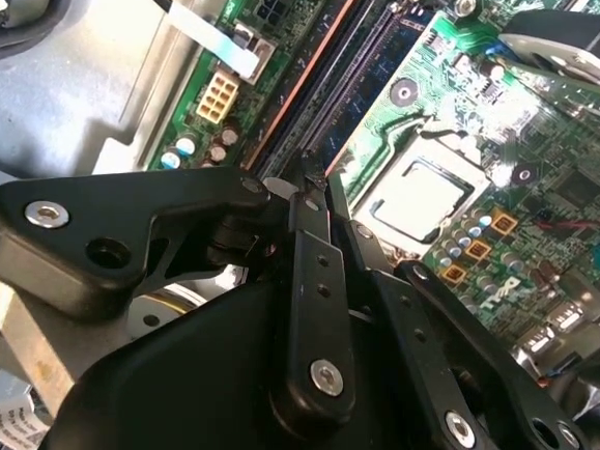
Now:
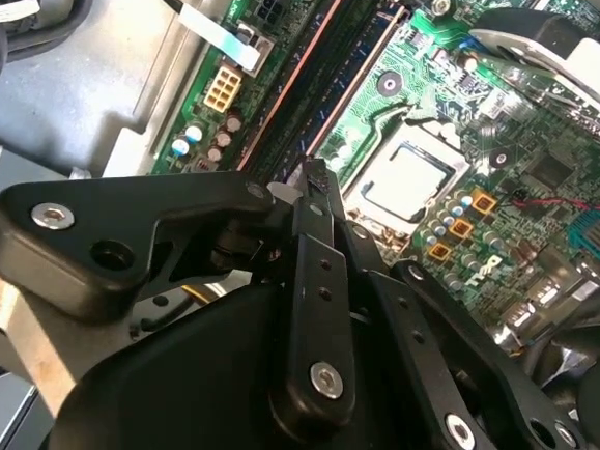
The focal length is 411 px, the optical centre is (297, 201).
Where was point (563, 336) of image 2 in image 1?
[592, 373]
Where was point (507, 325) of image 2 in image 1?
[523, 349]
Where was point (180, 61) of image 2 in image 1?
[171, 64]
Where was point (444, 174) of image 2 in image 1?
[461, 192]
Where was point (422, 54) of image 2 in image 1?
[441, 60]
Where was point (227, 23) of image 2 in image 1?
[222, 23]
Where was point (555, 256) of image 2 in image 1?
[579, 279]
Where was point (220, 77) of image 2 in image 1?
[214, 84]
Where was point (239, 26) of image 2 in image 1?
[236, 27]
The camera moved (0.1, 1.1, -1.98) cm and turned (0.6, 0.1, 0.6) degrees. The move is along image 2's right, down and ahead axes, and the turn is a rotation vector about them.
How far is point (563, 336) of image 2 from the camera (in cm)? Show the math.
In image 1: (592, 373)
Lens distortion: small
With the camera's turn undone = (592, 373) rotated by (-0.6, -0.1, -0.6) degrees = (594, 375)
Parallax in y = 375 - 336 = 39 px
Pixels from centre = 375 - 201 = 174 px
Depth = (focal length × move down - pixels from centre × move ahead) / parallax = (411 × 1.1 - 174 × (-1.98)) / 39 = (452.1 - (-344.52)) / 39 = 796.62 / 39 = 20.4 cm
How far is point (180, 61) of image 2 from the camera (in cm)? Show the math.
In image 1: (171, 64)
Lens distortion: small
With the camera's turn undone = (171, 64) rotated by (-0.6, -0.1, -0.6) degrees = (169, 70)
Parallax in x = 169 - 180 = -11 px
Pixels from centre = 169 - 297 = -128 px
Depth = (focal length × move right - pixels from centre × move ahead) / parallax = (411 × 0.1 - (-128) × (-1.98)) / (-11) = (41.1 - 253.44) / (-11) = -212.34 / (-11) = 19.3 cm
